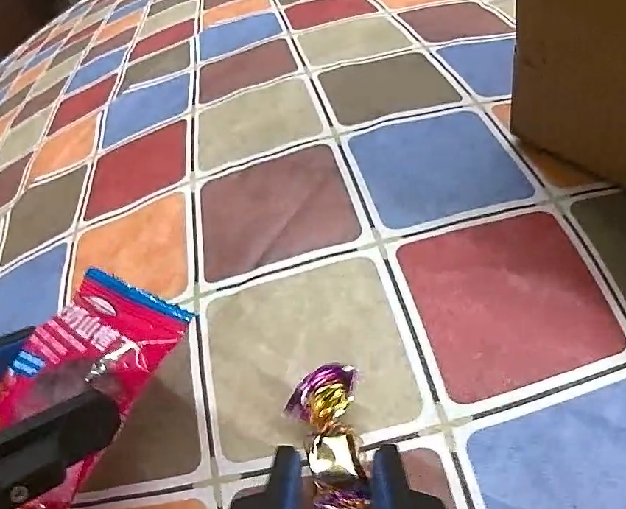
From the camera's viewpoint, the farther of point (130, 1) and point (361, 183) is point (130, 1).
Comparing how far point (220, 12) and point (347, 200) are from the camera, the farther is point (220, 12).
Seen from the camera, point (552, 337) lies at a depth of 13.5 cm.
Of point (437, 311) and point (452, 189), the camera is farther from point (452, 189).
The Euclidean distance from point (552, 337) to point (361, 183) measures 10.3 cm.
